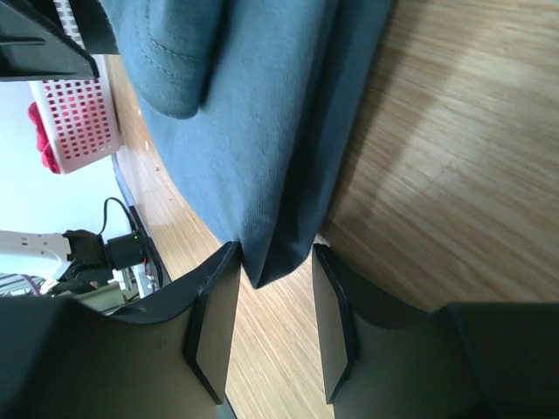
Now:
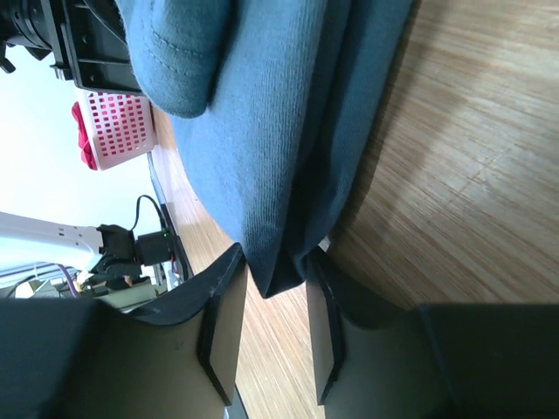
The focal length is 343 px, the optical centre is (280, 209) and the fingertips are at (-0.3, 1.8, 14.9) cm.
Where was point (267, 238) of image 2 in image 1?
[261, 230]
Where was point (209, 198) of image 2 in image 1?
[200, 195]
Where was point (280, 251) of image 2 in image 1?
[272, 244]
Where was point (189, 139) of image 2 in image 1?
[171, 139]
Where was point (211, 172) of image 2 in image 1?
[206, 170]
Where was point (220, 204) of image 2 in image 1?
[216, 200]
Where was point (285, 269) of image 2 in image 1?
[274, 259]
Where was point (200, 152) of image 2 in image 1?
[191, 151]
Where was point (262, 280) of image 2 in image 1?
[254, 273]
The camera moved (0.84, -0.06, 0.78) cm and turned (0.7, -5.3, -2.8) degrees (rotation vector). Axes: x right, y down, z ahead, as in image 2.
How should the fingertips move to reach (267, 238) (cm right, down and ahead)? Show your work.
Match in image 1: (261, 230)
Lens distortion: small
With the camera's turn undone = (261, 230) rotated by (-0.7, 5.3, 2.8) degrees = (292, 234)
Parallax in x = 292 - 267 = 25 px
Pixels from centre = 292 - 280 = 12 px
Depth = (focal length × move right - pixels from centre × move ahead) / parallax = (343 × 0.84 - 12 × 0.78) / 25 = (288.12 - 9.36) / 25 = 278.76 / 25 = 11.2 cm
Right of the camera = (x - centre x) × depth / focal length = (267 - 280) × 11.2 / 343 = -0.4 cm
Down from the camera = (y - centre y) × depth / focal length = (238 - 209) × 11.2 / 343 = 0.9 cm
Offset = (right, down, depth) - fingertips = (-0.4, 0.9, 11.2) - (-0.3, 1.8, 14.9) = (-0.1, -0.9, -3.7) cm
Between the fingers? no
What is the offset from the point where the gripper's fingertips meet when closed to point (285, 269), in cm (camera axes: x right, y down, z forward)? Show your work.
Match in image 1: (274, 259)
Lens distortion: small
With the camera's turn undone = (274, 259) rotated by (-0.7, 5.3, 2.8) degrees = (303, 264)
Parallax in x = 303 - 285 = 18 px
Pixels from centre = 303 - 280 = 23 px
Depth = (focal length × move right - pixels from centre × move ahead) / parallax = (343 × 0.84 - 23 × 0.78) / 18 = (288.12 - 17.94) / 18 = 270.18 / 18 = 15.0 cm
Right of the camera = (x - centre x) × depth / focal length = (285 - 280) × 15.0 / 343 = 0.2 cm
Down from the camera = (y - centre y) × depth / focal length = (269 - 209) × 15.0 / 343 = 2.6 cm
Offset = (right, down, depth) - fingertips = (0.2, 2.6, 15.0) - (-0.3, 1.8, 14.9) = (0.5, 0.8, 0.1) cm
Between the fingers? yes
